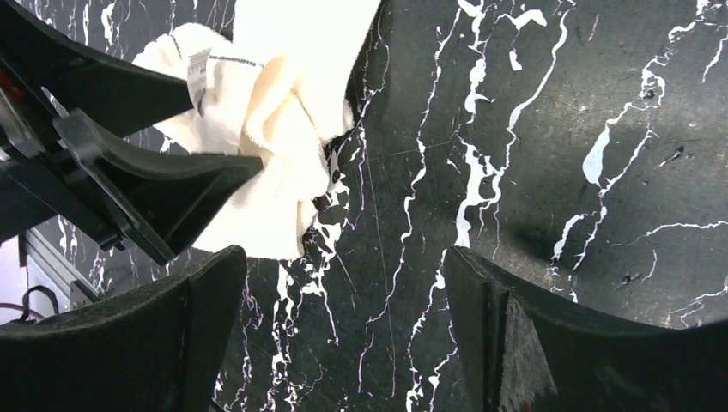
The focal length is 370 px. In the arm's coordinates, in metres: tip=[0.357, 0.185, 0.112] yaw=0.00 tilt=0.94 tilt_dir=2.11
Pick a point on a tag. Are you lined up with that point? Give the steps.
Tag: pixel (193, 70)
Going straight down, the gripper lands at: (438, 223)
Offset right in the picture ≈ -0.150 m
Offset up in the picture ≈ 0.100 m
Picture right, in the arm's axes = (cos(yaw), sin(yaw)) = (cos(0.00), sin(0.00)) = (1.000, 0.000)
Picture up, in the arm's axes = (-sin(yaw), cos(yaw)) = (0.000, 1.000)
Move = offset right × picture right + offset up × picture up = -0.150 × (1.000, 0.000) + 0.100 × (0.000, 1.000) = (-0.150, 0.100) m
Goal = tip + move = (0.357, 0.185) + (-0.150, 0.100) = (0.207, 0.285) m
Length of the move = √((-0.150)² + 0.100²) = 0.180 m
Lined up (within 0.02 m)? 0.180 ≥ 0.02, so no
